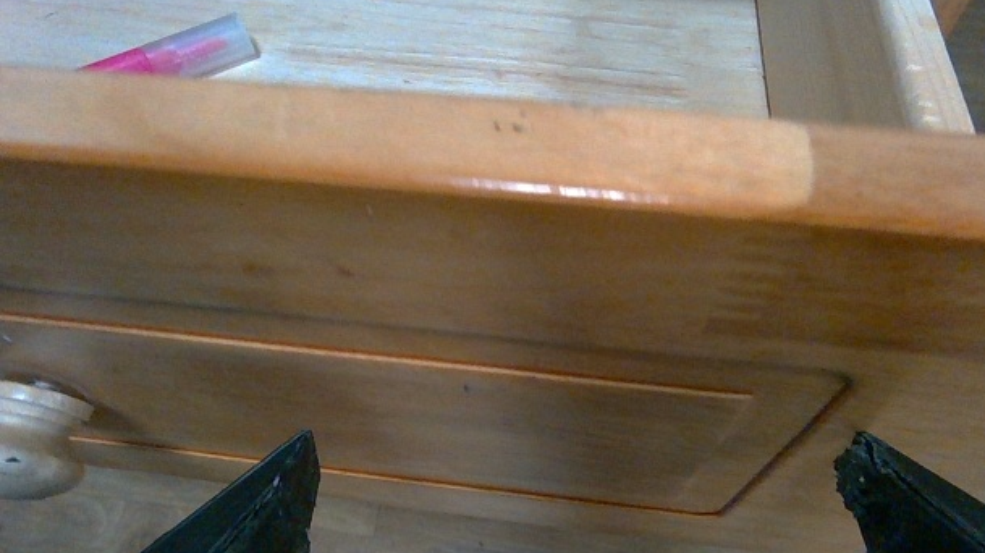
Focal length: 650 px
### Please estimate the fingertips' distance from the round knob.
about 3.9 inches

### Is the pink marker to the gripper's left or to its right?
left

### Let me know the depth of the pink marker.
about 8.8 inches

### Give the up/down error between the gripper's forward axis and the pink marker, measured in the wrist camera view.
1.3 inches up

